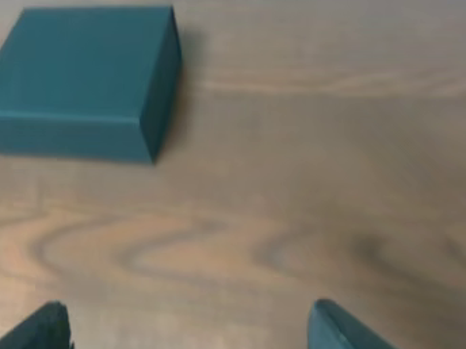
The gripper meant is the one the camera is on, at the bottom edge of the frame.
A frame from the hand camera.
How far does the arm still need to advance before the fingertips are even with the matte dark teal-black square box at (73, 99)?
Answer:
0.380 metres.
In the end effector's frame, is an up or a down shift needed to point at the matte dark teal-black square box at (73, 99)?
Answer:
Down.
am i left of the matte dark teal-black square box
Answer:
No.
